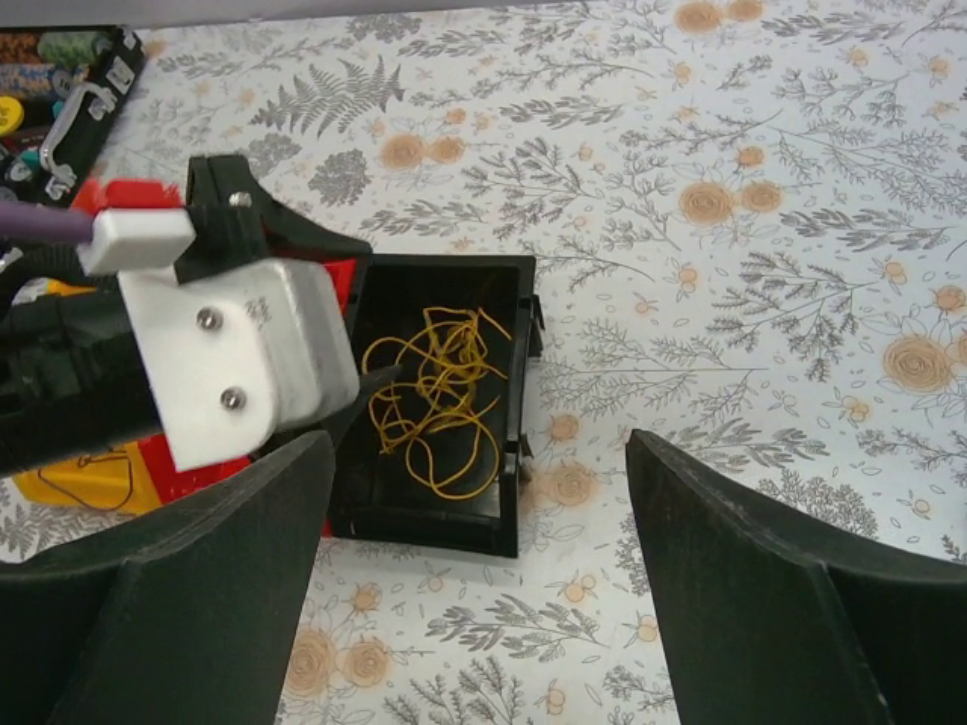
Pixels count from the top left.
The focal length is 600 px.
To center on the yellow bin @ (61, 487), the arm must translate left.
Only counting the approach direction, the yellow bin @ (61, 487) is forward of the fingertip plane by 12 centimeters.
